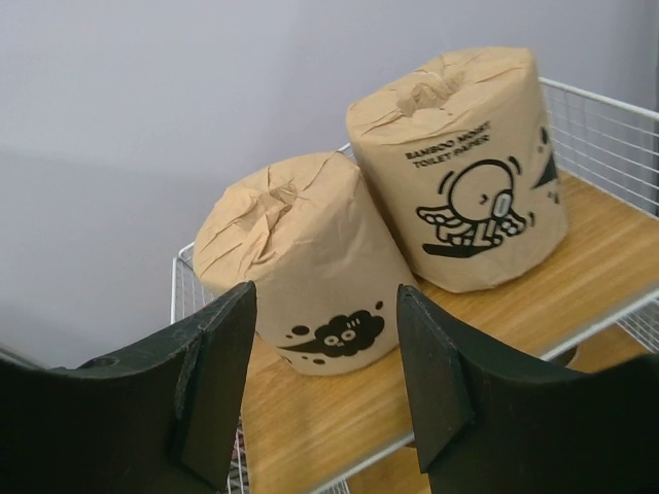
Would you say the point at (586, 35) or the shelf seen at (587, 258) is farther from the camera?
point at (586, 35)
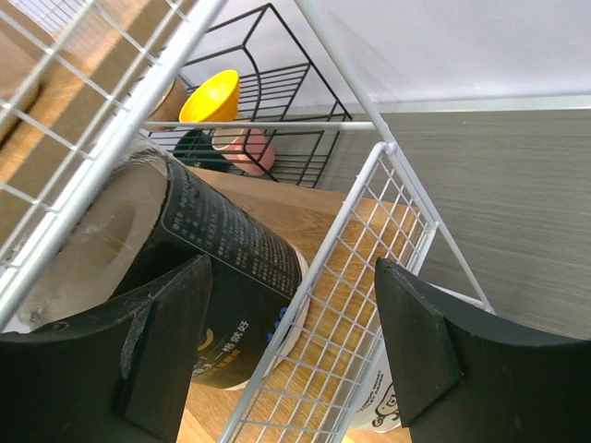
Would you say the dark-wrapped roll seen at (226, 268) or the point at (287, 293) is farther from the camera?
point at (287, 293)
